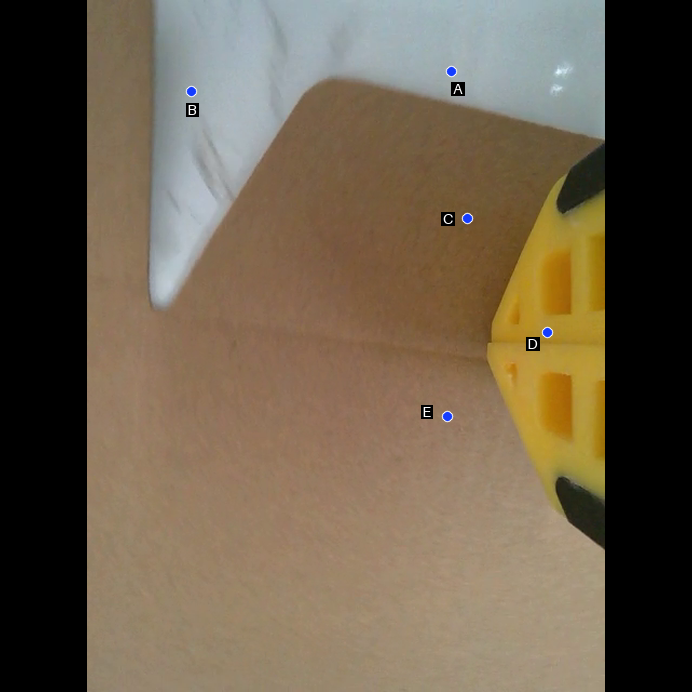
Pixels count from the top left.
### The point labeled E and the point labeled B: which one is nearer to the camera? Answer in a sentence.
The point labeled B is closer.

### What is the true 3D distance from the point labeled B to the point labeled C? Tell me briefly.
approx 0.058 m

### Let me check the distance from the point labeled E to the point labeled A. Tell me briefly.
approx 0.072 m

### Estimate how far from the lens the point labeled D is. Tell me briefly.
Estimated at 0.067 m.

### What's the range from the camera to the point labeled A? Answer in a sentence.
The point labeled A sits about 0.081 m away.

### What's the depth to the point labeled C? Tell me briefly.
Looks like 0.088 m.

